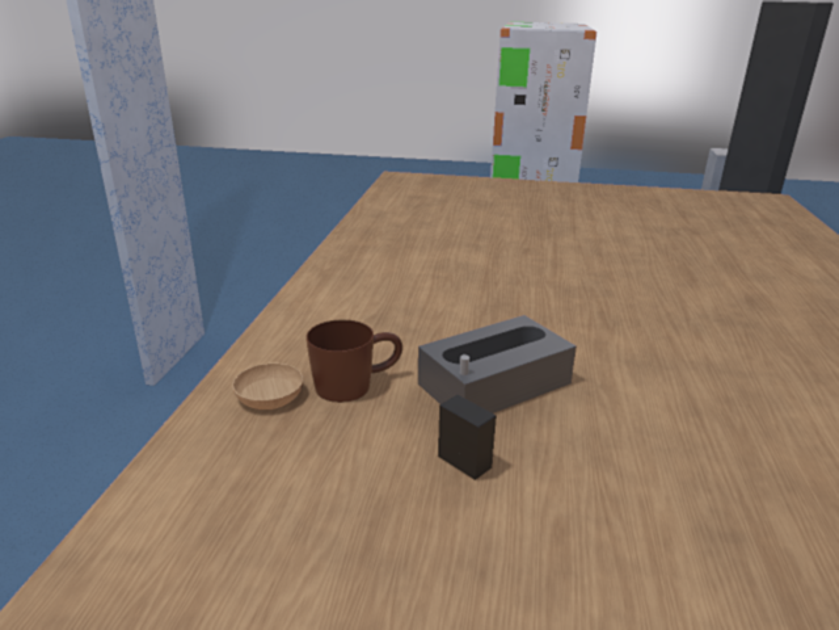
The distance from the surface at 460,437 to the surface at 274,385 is 23 centimeters.
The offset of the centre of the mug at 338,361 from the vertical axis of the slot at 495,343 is 17 centimeters.
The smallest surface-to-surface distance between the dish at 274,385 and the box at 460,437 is 16 centimeters.
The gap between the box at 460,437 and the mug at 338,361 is 12 centimeters.
